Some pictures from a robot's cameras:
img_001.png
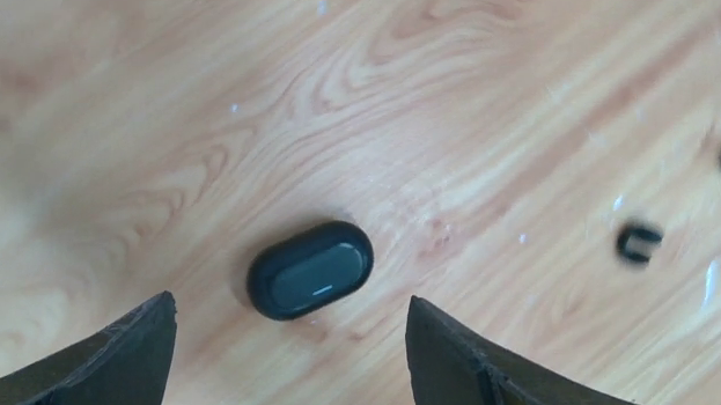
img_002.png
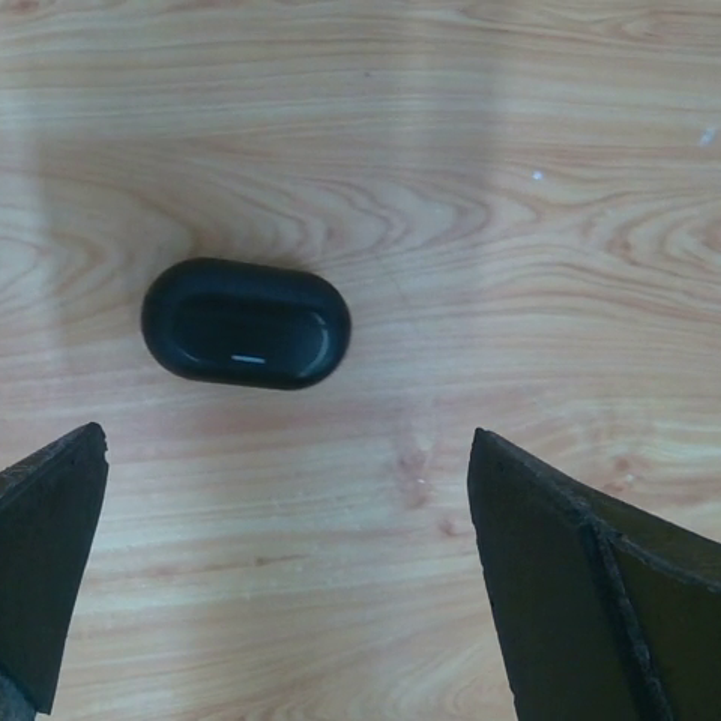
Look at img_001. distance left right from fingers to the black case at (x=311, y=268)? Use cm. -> 1.0 to the right
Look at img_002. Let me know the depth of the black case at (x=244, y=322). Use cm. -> 19.9
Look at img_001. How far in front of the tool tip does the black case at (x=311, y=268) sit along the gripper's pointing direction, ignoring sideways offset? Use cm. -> 6.6
